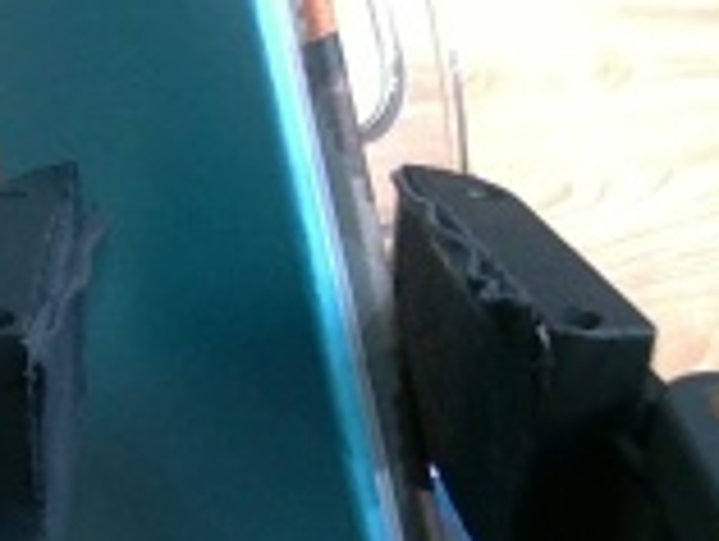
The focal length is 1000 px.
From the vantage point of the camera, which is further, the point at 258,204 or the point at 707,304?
the point at 707,304

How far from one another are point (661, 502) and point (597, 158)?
52.8cm

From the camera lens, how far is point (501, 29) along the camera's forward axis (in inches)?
21.56

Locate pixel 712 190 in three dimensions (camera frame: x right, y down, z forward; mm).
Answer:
(209, -50, 665)

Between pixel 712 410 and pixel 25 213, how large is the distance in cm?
6.1

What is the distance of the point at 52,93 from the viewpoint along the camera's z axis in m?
0.12

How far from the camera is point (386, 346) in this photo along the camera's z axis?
9.2 centimetres

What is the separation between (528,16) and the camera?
1.855 ft

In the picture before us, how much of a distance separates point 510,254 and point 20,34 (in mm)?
68

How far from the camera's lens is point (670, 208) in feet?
2.07

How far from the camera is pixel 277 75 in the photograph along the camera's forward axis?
0.09 m

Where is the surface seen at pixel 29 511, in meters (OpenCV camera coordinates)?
(-0.027, 0.020, 0.078)

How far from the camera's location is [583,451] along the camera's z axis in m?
0.08

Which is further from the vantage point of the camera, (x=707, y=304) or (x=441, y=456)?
(x=707, y=304)

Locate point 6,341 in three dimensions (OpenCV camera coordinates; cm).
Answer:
(-2.7, 0.6, 7.4)

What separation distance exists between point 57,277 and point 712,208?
0.62 metres

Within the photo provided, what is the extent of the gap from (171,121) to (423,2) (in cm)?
20.2

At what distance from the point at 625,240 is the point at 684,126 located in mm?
104

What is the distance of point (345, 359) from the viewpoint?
88 millimetres

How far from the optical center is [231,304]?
0.09 m
